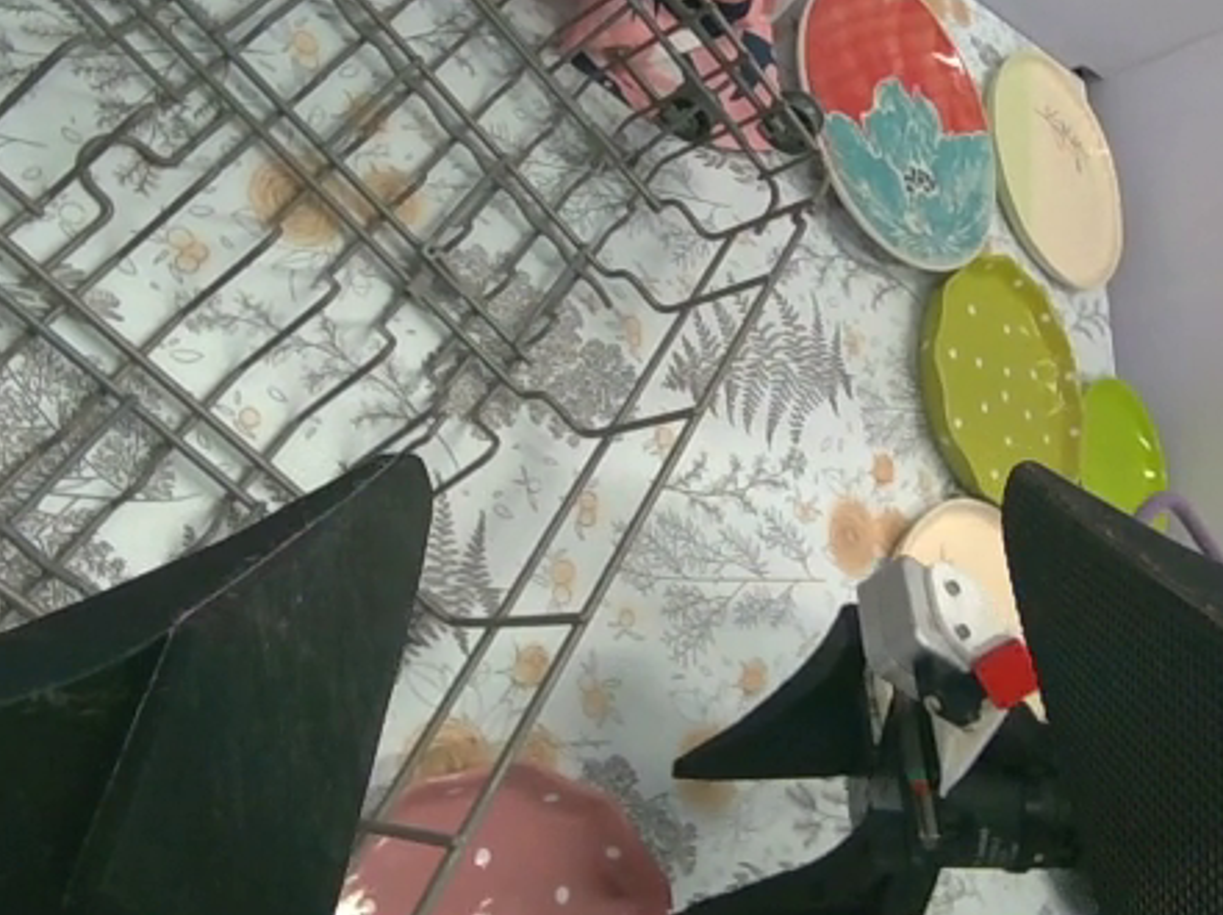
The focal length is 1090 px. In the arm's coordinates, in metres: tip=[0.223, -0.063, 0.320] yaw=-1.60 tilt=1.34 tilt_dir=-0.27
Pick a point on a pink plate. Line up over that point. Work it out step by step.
Pink plate: at (556, 896)
Going straight down, the gripper lands at: (39, 626)
Gap right in the picture ≈ 0.207 m
Gap up in the picture ≈ -0.093 m
Picture right, in the arm's axes = (cos(yaw), sin(yaw)) = (cos(-1.60), sin(-1.60)) = (-0.029, -1.000)
Picture up, in the arm's axes = (-sin(yaw), cos(yaw)) = (1.000, -0.029)
Move = gap right × picture right + gap up × picture up = 0.207 × (-0.029, -1.000) + (-0.093) × (1.000, -0.029) = (-0.099, -0.204) m
Target = tip + move = (0.223, -0.063) + (-0.099, -0.204) = (0.124, -0.267) m
Distance to move = √((-0.099)² + (-0.204)²) = 0.227 m
Lined up already (within 0.02 m)? 0.227 ≥ 0.02, so no
